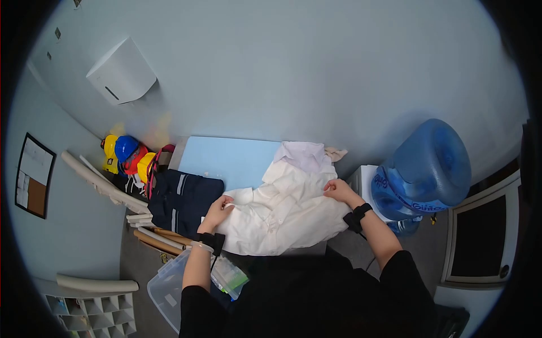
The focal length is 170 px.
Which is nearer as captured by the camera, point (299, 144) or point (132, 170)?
point (299, 144)

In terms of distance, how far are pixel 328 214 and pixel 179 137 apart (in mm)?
859

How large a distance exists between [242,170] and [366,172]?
1.804ft

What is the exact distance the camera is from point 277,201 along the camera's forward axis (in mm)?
628

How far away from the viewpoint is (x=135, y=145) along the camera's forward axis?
1.033 m

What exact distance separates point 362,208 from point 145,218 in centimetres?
187.0

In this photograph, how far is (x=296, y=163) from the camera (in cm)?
69.0

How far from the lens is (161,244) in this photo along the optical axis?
125.1cm

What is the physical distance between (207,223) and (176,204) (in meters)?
0.304

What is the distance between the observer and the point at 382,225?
0.348 m

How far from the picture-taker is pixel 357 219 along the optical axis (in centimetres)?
43.0

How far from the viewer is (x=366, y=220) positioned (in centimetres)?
39.1

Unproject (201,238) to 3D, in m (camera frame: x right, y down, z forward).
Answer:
(-0.297, 0.321, 0.657)

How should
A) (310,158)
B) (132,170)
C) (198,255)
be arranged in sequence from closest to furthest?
(198,255) < (310,158) < (132,170)

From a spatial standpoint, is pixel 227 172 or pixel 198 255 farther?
pixel 227 172

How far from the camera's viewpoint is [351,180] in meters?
0.840

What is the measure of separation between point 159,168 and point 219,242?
680 mm

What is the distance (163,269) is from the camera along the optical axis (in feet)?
1.847

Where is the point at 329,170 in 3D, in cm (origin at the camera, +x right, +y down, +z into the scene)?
(24.4, 3.0, 68.6)

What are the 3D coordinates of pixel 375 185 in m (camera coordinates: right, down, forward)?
(0.393, 0.080, 0.557)

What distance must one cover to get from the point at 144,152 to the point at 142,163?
25.4cm

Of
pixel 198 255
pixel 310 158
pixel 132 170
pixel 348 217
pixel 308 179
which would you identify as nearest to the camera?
pixel 198 255
